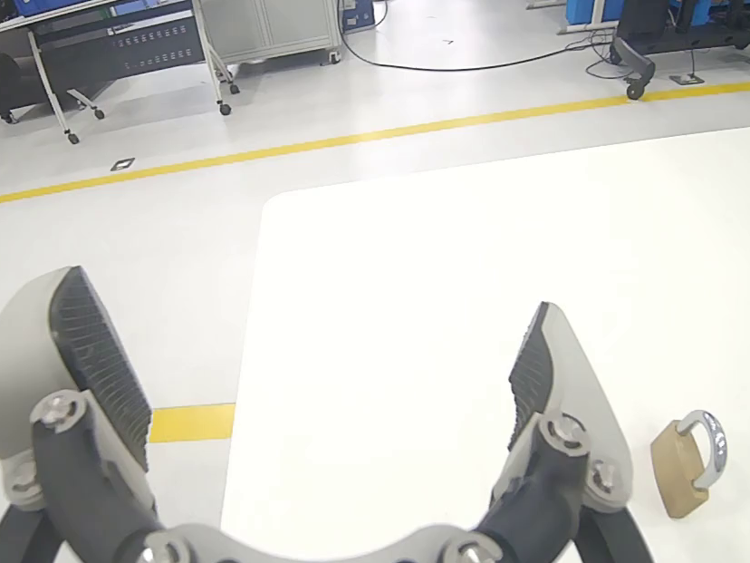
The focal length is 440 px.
The true width of the padlock is 4 cm.
